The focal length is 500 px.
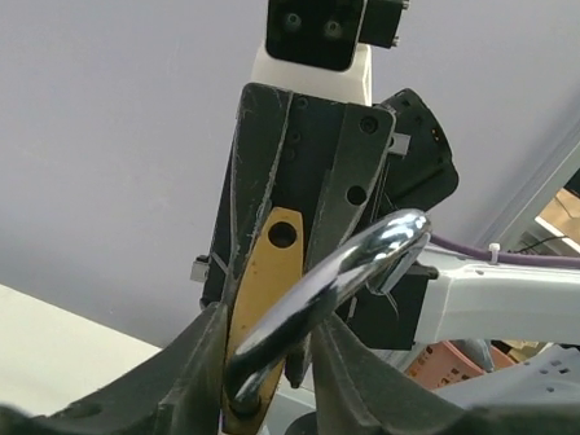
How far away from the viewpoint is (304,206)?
0.203m

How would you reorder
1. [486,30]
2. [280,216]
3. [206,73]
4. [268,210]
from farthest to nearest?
[486,30]
[206,73]
[268,210]
[280,216]

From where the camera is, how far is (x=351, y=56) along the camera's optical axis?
225mm

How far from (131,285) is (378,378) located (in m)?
0.600

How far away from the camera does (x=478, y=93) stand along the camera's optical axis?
2.145 ft

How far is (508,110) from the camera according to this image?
0.674 metres

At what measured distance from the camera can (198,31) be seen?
0.549 metres

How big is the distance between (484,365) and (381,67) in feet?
1.576

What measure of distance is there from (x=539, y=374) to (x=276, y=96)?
12.77 inches

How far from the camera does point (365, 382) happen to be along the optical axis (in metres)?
0.087

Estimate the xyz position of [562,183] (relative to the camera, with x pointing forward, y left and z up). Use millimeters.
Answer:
(705, -377, 47)

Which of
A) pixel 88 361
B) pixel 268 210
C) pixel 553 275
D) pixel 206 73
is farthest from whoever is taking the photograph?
pixel 206 73

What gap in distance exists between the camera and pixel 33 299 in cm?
54.7

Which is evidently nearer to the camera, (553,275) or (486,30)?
(553,275)

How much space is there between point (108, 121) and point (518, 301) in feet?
1.483

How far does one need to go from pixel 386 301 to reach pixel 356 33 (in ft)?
0.518

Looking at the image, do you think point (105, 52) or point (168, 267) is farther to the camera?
point (168, 267)

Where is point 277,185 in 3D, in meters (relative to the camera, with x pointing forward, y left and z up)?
(0.211, 0.005, 0.013)

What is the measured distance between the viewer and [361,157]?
20.3 centimetres

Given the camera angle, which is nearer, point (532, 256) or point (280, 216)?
point (280, 216)

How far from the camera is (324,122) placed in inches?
8.39

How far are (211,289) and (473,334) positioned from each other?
0.691 feet

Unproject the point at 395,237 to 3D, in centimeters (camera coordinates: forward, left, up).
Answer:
(9.9, -2.1, -0.4)
